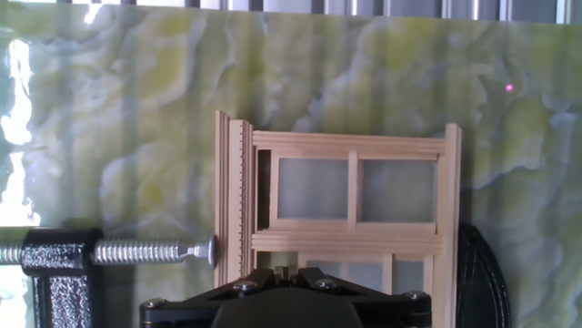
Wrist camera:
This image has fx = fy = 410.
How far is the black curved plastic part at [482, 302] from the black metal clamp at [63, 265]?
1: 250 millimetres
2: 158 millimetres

1: 250 millimetres

